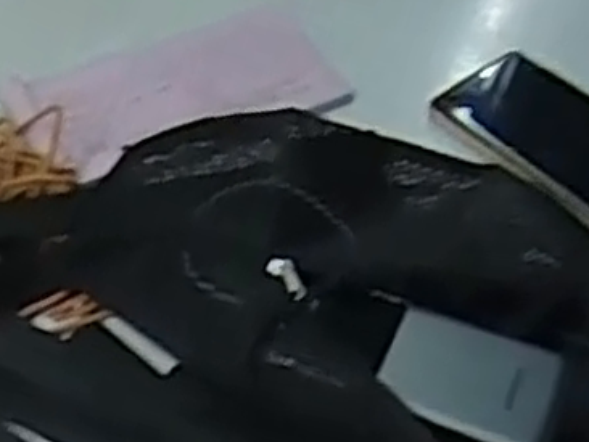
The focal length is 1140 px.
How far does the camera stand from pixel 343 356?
1.617ft

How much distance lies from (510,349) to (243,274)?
4.71 inches

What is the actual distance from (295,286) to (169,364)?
85mm

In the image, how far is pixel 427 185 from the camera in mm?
596

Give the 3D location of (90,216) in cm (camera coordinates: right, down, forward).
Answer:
(-10.1, -0.2, 56.3)

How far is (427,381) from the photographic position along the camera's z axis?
0.488m

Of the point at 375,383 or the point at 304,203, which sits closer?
the point at 375,383

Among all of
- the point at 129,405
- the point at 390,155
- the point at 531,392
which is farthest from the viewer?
the point at 390,155

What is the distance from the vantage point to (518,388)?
48.6 cm

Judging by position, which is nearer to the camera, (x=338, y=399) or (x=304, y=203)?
(x=338, y=399)

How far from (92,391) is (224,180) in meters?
0.122

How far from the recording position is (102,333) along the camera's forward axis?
0.570 metres

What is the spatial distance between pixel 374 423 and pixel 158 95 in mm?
265

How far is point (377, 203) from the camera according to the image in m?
0.589

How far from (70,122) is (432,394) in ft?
0.937

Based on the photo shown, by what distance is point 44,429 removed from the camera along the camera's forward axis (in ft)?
1.747

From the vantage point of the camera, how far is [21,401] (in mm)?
542

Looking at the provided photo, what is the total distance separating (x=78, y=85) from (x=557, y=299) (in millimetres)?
302

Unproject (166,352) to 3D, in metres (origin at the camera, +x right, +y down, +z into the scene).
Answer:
(-0.062, 0.063, 0.550)

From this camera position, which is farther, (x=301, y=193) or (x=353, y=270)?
(x=301, y=193)

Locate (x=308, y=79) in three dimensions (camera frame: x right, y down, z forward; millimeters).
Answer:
(8, -85, 687)

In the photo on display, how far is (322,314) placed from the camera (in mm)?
501

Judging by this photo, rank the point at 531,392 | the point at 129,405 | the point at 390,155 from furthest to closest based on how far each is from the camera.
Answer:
1. the point at 390,155
2. the point at 129,405
3. the point at 531,392
